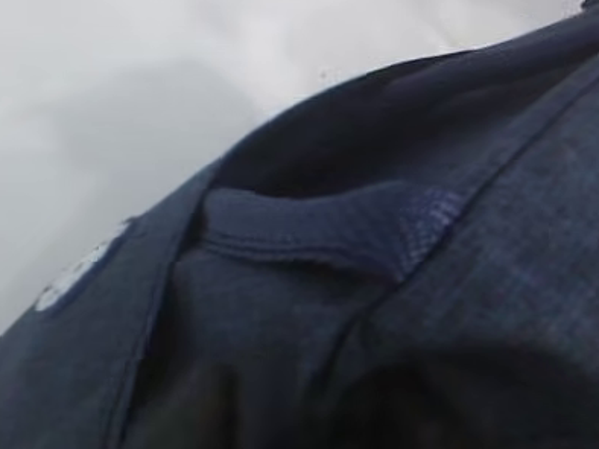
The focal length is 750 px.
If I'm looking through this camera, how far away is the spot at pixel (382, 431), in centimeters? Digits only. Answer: 9.2
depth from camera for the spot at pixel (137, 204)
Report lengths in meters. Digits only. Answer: 0.321
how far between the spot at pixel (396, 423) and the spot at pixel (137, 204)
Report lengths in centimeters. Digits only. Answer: 24.6
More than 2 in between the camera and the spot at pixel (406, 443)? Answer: yes
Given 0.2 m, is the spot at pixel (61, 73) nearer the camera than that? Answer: no
